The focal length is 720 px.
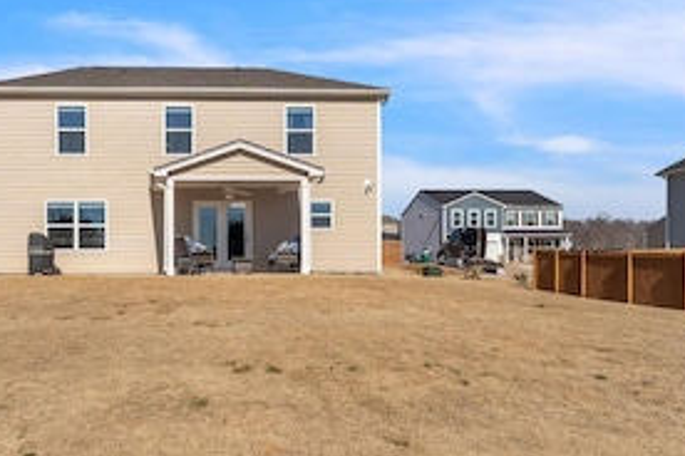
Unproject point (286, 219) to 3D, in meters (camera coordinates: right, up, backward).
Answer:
(-1.81, 0.24, -22.31)

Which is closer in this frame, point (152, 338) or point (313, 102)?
point (152, 338)

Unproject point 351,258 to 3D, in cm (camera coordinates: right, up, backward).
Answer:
(12, -96, -2213)

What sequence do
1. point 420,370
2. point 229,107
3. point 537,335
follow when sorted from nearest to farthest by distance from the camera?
point 420,370 → point 537,335 → point 229,107

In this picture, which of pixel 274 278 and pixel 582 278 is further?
pixel 582 278

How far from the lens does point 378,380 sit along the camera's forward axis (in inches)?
313

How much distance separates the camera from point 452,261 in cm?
4525

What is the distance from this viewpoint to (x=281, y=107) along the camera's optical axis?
2186 centimetres

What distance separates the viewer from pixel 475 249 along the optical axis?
4755 cm

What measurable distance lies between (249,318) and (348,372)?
3626 mm

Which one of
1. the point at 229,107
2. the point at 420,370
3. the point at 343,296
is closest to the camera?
the point at 420,370

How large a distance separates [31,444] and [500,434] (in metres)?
4.06

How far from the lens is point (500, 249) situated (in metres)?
53.3

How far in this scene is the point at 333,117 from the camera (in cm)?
2219

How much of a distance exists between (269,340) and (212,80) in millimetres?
14478

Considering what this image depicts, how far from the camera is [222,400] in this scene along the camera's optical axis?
6892 millimetres

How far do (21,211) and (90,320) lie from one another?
10.2m

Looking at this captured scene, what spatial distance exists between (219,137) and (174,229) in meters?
3.04

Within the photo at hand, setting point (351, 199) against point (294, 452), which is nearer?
point (294, 452)

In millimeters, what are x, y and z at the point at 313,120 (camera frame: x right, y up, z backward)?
(-989, 3183, -22077)

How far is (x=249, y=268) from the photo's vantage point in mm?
21376

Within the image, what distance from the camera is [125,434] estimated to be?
5.81m

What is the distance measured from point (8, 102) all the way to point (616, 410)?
17576mm
